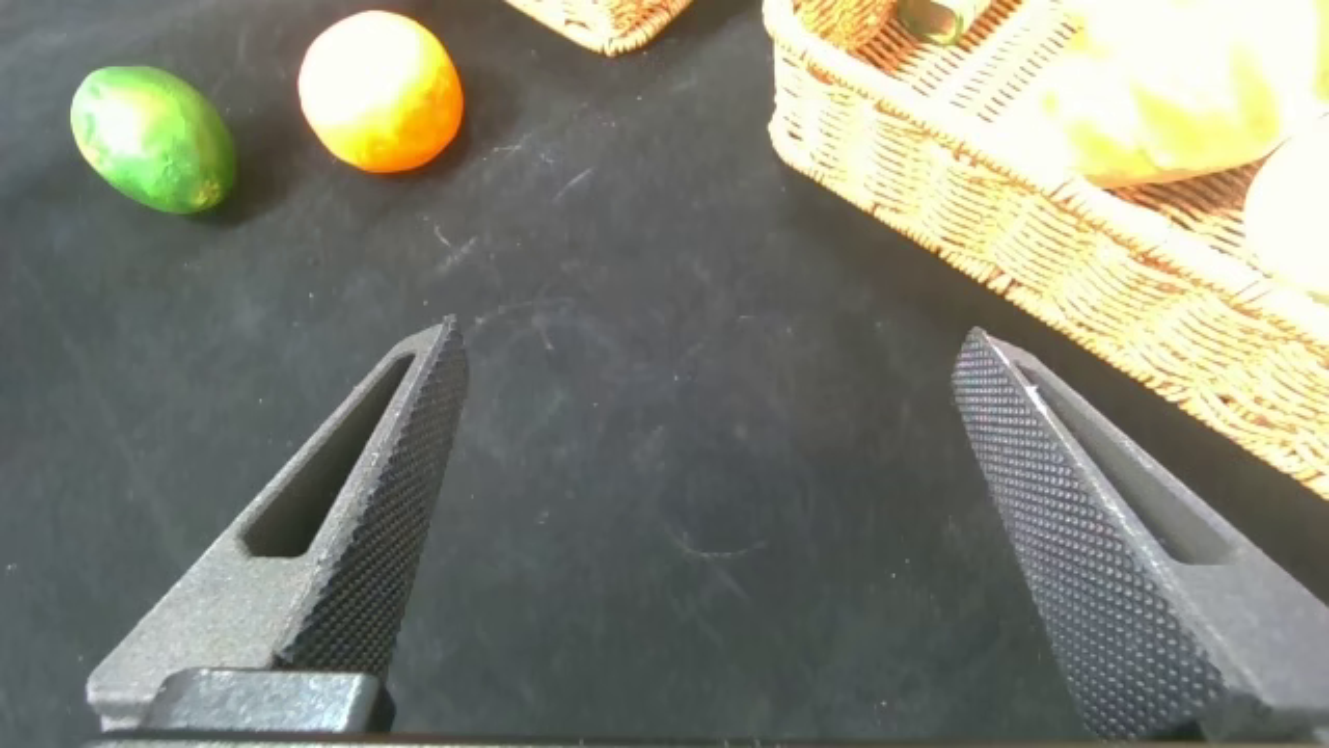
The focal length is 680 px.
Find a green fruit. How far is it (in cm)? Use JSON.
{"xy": [154, 138], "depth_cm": 31.7}
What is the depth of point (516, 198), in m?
0.32
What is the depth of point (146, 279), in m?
0.35
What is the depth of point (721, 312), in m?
0.28
